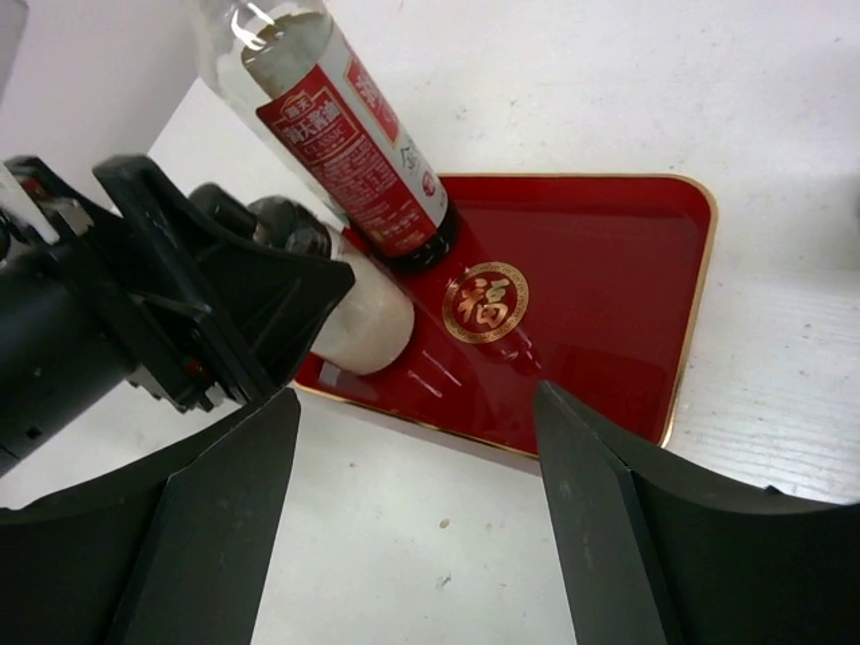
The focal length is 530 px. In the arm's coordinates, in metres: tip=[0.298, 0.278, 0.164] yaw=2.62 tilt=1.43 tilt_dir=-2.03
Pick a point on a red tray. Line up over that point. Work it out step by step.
Red tray: pixel (569, 281)
Where the gripper would land: (549, 500)
Gap right in the picture ~ 0.029 m
Gap up in the picture ~ 0.118 m
Picture right, in the arm's axes = (cos(yaw), sin(yaw)) = (cos(2.62), sin(2.62)) = (-0.867, 0.498)
Picture up, in the arm's axes = (-sin(yaw), cos(yaw)) = (-0.498, -0.867)
Move = gap right * picture right + gap up * picture up = 0.029 * (-0.867, 0.498) + 0.118 * (-0.498, -0.867) = (-0.084, -0.088) m
New position = tip + move = (0.298, 0.278) + (-0.084, -0.088) = (0.214, 0.190) m
Distance to move = sqrt((-0.084)**2 + (-0.088)**2) = 0.122 m
Already lined up (within 0.02 m)? 0.122 >= 0.02, so no
